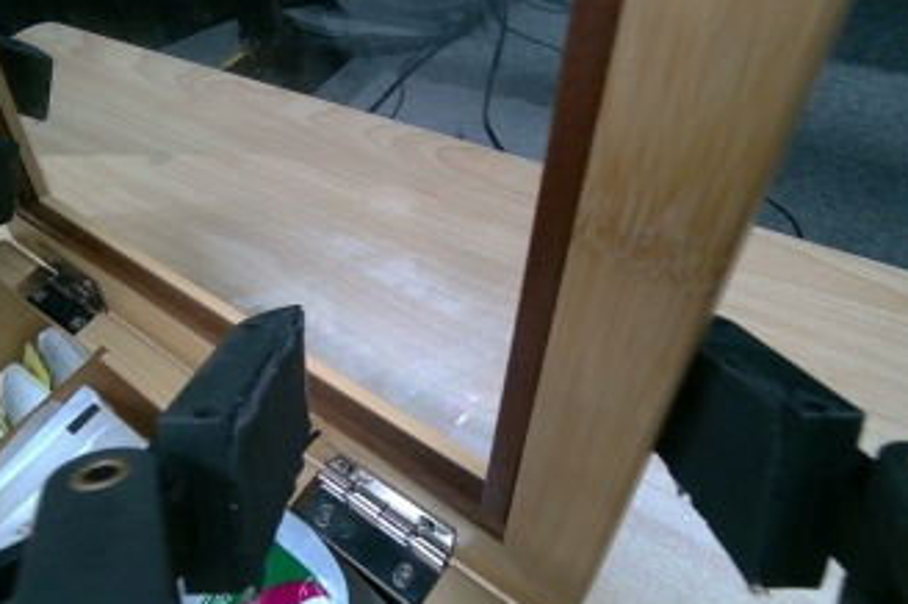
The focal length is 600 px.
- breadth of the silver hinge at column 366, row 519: 19mm.
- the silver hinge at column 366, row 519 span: 37mm.
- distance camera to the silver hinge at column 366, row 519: 140mm.
